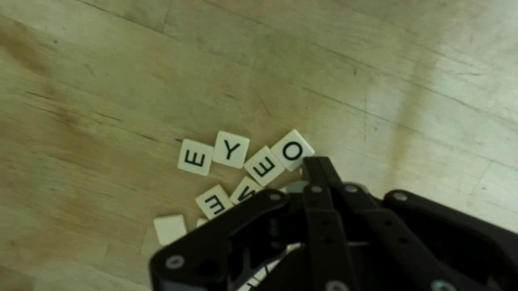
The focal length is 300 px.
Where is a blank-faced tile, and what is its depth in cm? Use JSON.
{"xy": [170, 229], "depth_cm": 18.8}
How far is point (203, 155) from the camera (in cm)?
17.5
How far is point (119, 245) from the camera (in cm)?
19.8
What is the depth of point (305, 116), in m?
0.17
